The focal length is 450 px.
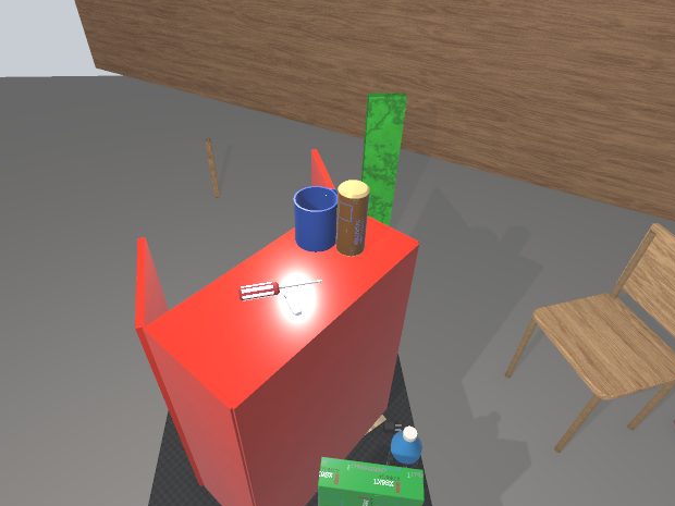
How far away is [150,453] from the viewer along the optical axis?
6.181 feet

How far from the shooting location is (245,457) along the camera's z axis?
2.243ft

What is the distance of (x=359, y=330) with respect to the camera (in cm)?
81.9

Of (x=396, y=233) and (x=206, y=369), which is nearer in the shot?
(x=206, y=369)

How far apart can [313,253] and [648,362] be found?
63.05 inches

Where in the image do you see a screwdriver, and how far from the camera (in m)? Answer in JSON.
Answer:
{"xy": [265, 289], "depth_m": 0.729}

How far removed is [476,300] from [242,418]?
2.20m

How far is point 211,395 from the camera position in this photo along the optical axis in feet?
2.02

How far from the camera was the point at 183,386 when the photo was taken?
2.295ft

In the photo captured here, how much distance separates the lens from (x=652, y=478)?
1.90 meters

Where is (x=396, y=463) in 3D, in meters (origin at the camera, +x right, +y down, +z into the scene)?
(0.134, 0.480, 1.038)

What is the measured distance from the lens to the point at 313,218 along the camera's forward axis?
78.0cm

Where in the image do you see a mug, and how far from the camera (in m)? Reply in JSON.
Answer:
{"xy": [316, 224], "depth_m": 0.789}

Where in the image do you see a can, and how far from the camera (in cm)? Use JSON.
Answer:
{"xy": [352, 217], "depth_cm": 76.2}

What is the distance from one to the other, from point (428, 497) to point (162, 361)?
739mm

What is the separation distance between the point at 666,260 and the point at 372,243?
4.882 feet

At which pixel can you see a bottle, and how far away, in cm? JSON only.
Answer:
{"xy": [405, 448], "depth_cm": 100.8}

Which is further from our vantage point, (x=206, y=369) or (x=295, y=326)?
(x=295, y=326)

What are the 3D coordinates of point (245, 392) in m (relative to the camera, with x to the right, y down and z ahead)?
(-0.125, 0.189, 0.610)

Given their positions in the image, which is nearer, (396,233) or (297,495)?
(396,233)

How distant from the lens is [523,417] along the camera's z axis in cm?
208.0
